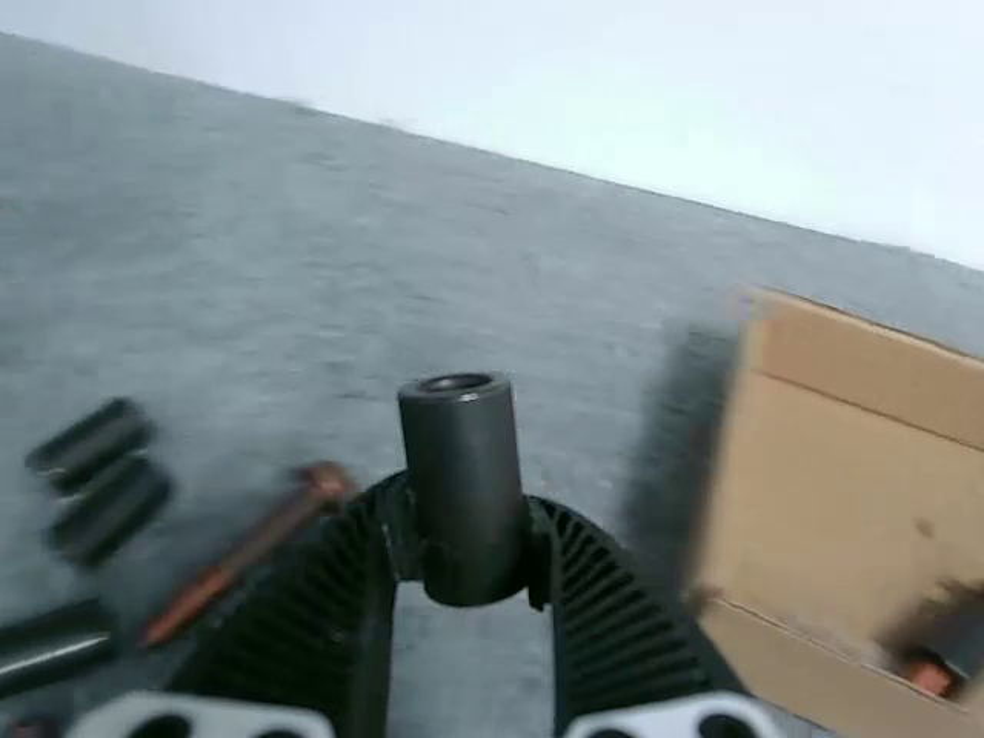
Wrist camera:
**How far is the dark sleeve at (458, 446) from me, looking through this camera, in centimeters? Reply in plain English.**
The dark sleeve at (458, 446) appears at a camera distance of 10.5 centimeters.

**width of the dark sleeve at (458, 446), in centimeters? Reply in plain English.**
In reality, the dark sleeve at (458, 446) is 1.7 centimeters wide.

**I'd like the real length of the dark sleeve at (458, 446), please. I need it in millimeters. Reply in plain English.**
The longest visible dimension of the dark sleeve at (458, 446) is 38 millimeters.

